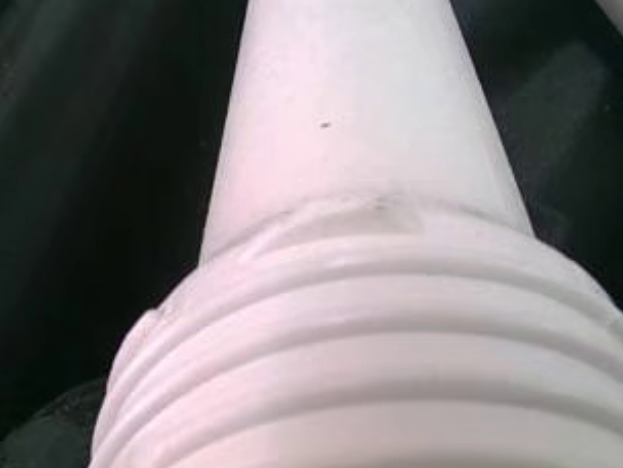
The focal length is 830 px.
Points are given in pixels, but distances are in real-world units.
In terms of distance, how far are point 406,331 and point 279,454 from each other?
13 mm

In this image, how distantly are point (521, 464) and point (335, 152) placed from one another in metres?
0.04

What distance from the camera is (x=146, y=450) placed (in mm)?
58

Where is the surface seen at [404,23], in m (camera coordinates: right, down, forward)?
(0.012, -0.027, 0.112)

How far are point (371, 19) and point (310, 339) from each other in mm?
63

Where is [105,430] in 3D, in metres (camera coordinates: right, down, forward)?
(-0.016, 0.016, 0.064)

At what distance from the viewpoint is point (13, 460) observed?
2.63 inches

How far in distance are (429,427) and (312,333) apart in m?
0.01

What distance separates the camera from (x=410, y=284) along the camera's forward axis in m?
0.06

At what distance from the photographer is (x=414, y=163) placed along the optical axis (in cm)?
8.2

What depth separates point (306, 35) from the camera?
4.20 inches

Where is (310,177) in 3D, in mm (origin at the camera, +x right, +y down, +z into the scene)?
(0, -5, 79)

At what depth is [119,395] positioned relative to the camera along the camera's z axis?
0.07 m

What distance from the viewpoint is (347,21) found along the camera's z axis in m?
0.11

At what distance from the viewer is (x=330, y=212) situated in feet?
0.22

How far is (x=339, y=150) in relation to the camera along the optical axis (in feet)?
0.27
